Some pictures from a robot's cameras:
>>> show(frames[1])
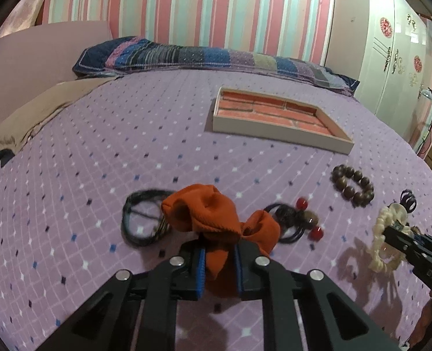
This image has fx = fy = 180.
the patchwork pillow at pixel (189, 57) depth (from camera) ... 94.0 centimetres
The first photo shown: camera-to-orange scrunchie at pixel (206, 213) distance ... 9.2 centimetres
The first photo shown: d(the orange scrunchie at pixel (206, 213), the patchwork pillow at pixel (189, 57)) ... 114.9 centimetres
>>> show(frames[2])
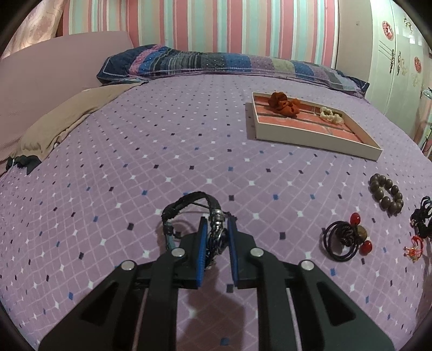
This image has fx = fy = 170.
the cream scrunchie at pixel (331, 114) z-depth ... 37.9 centimetres
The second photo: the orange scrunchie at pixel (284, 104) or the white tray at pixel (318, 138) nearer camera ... the white tray
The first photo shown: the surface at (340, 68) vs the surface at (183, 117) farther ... the surface at (340, 68)
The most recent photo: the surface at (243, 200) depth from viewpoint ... 18.9 centimetres
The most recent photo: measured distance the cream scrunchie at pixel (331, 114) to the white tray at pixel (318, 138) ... 21.0 centimetres
